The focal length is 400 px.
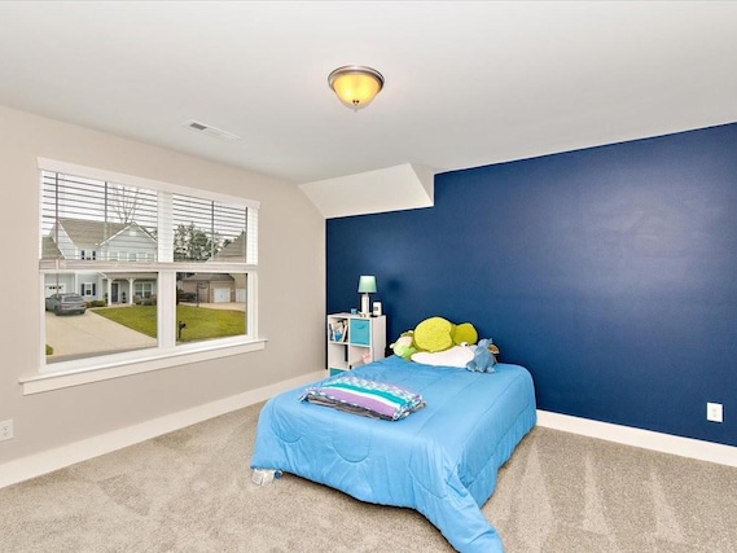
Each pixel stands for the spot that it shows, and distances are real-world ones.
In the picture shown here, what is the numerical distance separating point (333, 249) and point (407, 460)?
317 cm

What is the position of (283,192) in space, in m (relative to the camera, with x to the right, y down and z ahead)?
(-0.92, -0.91, 4.30)

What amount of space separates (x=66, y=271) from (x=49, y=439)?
1137mm

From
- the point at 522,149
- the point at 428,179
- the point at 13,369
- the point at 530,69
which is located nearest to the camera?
the point at 530,69

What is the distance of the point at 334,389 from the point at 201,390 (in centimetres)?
175

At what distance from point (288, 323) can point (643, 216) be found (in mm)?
3426

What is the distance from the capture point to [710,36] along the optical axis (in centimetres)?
171

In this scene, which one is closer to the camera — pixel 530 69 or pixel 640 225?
pixel 530 69

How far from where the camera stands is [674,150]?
284 centimetres

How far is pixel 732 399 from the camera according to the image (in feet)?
8.75

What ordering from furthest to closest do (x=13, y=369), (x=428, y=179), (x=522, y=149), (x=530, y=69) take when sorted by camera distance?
(x=428, y=179)
(x=522, y=149)
(x=13, y=369)
(x=530, y=69)

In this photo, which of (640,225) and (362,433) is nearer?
(362,433)

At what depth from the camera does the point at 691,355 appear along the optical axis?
2.80 metres

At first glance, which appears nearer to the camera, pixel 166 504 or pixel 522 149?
pixel 166 504

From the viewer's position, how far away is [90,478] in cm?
252

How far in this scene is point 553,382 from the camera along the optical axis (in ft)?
11.0

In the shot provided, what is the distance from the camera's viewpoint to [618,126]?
273 centimetres

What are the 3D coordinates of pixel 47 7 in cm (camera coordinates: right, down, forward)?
(-126, -106, 157)

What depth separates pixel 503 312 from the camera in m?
3.60

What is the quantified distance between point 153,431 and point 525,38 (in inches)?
142

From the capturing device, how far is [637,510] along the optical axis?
2.12 meters

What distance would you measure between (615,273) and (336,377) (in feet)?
7.53

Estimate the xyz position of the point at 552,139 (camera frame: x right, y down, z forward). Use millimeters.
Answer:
(1398, -1041, 2983)
